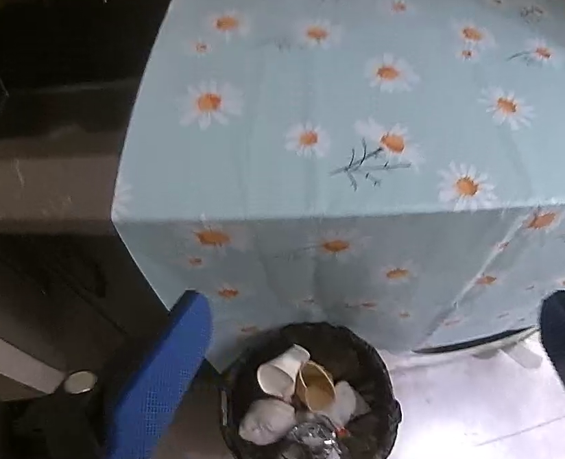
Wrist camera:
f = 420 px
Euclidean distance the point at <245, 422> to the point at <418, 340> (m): 0.322
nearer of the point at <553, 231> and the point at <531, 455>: point at <553, 231>
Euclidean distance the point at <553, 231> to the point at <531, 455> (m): 0.964
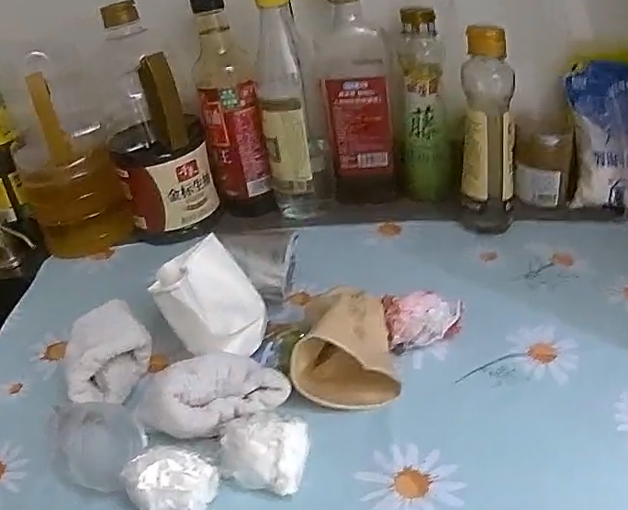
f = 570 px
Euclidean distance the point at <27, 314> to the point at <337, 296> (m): 0.331
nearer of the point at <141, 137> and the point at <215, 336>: point at <215, 336>
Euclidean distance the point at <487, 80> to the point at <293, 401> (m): 0.327
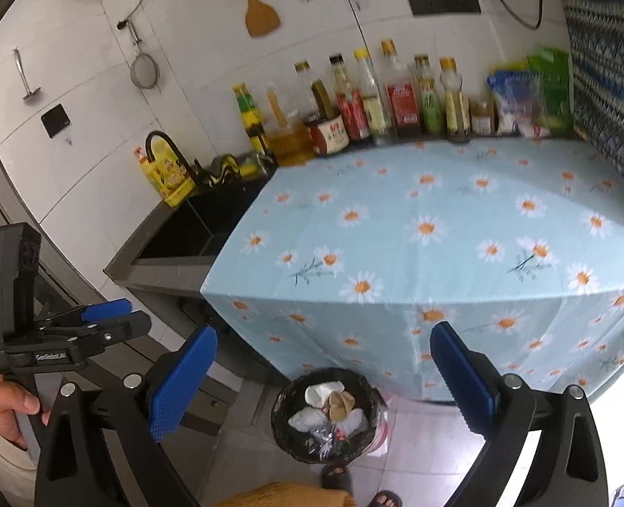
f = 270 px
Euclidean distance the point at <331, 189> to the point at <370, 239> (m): 0.189
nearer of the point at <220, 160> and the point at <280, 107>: point at <280, 107>
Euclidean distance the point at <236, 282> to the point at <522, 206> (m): 0.491
